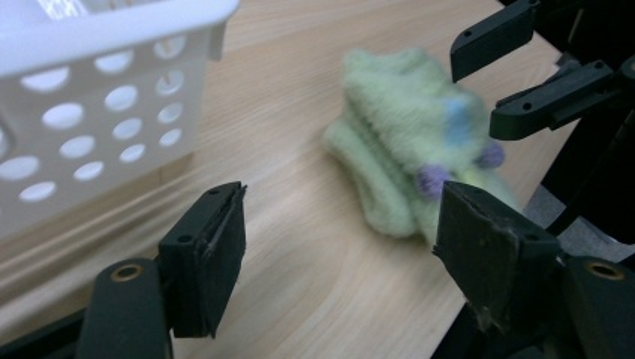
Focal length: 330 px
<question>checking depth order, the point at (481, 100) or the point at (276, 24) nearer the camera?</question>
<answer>the point at (481, 100)</answer>
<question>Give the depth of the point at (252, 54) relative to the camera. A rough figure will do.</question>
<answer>20 centimeters</answer>
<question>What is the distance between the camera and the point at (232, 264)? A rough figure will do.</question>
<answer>8 centimeters</answer>
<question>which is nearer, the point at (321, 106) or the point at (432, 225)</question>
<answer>the point at (432, 225)</answer>
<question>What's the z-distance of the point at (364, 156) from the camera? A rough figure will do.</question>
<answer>15 centimeters</answer>
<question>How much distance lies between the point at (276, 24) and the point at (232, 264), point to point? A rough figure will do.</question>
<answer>19 centimeters</answer>
